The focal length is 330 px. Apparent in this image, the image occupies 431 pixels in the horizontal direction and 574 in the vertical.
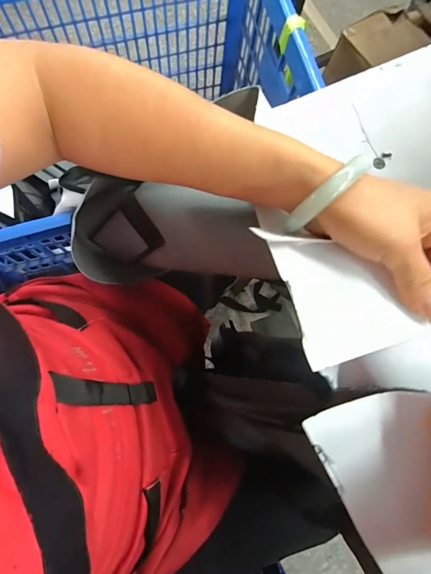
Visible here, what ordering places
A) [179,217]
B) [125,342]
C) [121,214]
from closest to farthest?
[179,217], [121,214], [125,342]

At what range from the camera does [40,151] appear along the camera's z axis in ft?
0.84

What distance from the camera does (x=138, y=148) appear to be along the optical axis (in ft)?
0.81

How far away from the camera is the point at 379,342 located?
0.745ft

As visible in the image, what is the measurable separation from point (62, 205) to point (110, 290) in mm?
255

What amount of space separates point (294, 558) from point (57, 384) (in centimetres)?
100.8

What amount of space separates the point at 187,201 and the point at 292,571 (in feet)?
3.51

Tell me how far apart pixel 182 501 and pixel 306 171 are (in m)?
0.40

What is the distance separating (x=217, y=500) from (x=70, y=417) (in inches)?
10.12

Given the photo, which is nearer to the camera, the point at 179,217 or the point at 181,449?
the point at 179,217

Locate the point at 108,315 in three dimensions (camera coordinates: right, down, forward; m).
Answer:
(-0.146, 0.039, 0.428)

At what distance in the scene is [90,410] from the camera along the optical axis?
30.9cm

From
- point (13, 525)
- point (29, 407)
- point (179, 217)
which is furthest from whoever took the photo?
point (179, 217)

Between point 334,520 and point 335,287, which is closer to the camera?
point 335,287

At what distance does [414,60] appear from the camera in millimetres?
457

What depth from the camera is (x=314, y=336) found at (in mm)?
223

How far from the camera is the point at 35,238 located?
62.0 cm

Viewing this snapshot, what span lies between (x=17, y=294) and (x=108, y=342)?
153 mm

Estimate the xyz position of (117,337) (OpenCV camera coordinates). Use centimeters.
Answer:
(-13.0, 6.7, 42.0)

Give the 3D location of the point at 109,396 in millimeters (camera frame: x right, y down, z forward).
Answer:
(-114, 115, 337)

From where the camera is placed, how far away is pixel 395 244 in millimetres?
204

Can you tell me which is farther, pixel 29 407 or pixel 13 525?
pixel 29 407

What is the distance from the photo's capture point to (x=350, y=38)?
0.94 m
